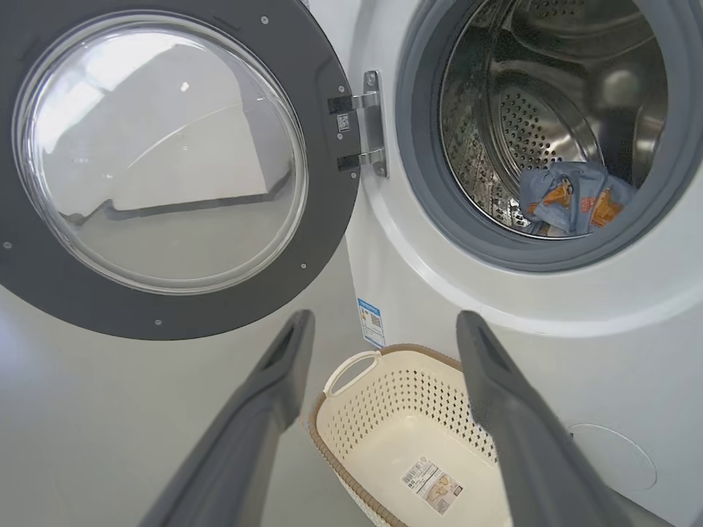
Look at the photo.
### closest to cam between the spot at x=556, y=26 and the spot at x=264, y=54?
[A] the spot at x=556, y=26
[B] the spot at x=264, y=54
B

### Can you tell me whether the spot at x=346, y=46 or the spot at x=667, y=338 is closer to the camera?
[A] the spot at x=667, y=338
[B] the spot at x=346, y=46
A

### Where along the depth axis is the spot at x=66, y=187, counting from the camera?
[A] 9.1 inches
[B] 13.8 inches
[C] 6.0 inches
B

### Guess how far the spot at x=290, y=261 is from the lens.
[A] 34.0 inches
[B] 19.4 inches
B

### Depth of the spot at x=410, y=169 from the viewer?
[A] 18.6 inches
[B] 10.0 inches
A

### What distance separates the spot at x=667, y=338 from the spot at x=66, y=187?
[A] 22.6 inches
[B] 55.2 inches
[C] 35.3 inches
A

